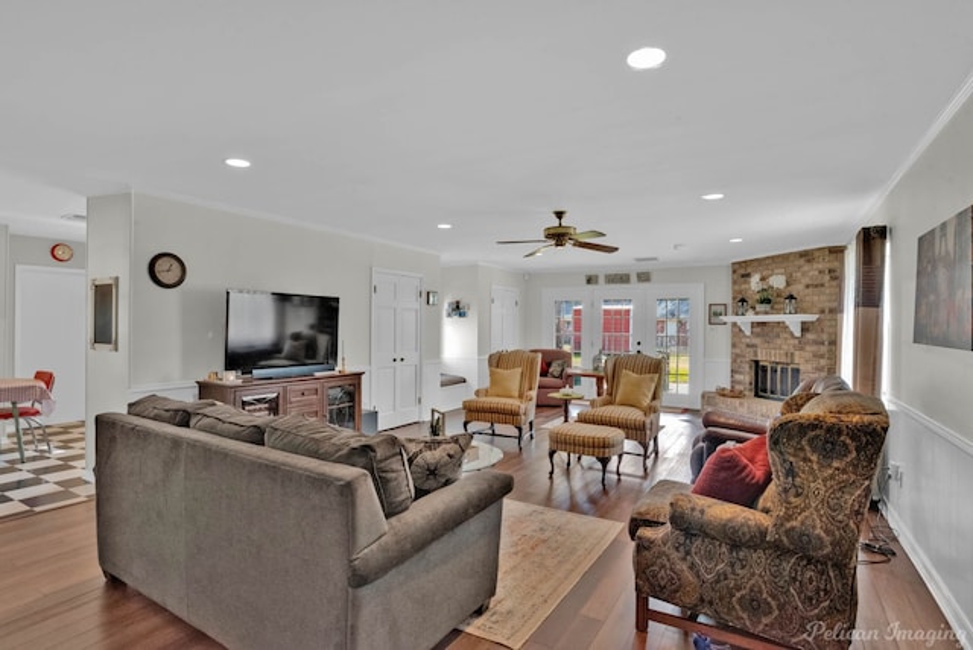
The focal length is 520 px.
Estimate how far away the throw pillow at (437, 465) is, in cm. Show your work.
Edge pixels: (401, 440), (472, 440)
True size ≈ 30.9 cm
Size in the image = 472 - 401 = 71 px
Depth = focal length × true size / size in the image = 520 × 30.9 / 71 = 226.3 cm
